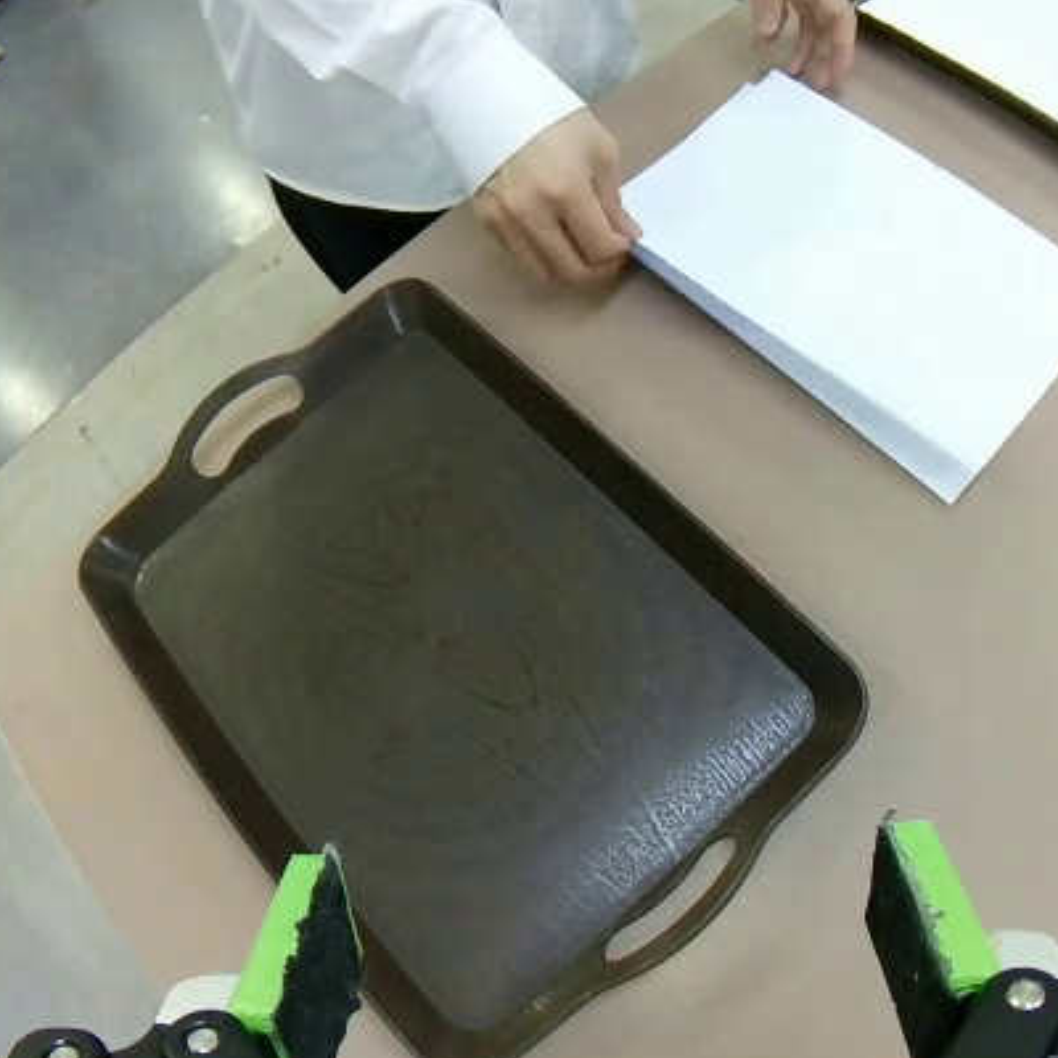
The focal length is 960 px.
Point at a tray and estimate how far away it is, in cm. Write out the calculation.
Position in the image: (437, 641)
Edge pixels: (267, 865), (633, 469)
Size in the image = sqrt((633 - 267)**2 + (865 - 469)**2) = 539 px
Real size ~ 29.0 cm
Depth = focal length * real size / size in the image = 960 * 29.0 / 539 = 51.7 cm
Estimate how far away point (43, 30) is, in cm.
234.8
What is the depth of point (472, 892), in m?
0.47
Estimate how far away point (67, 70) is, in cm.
223.3
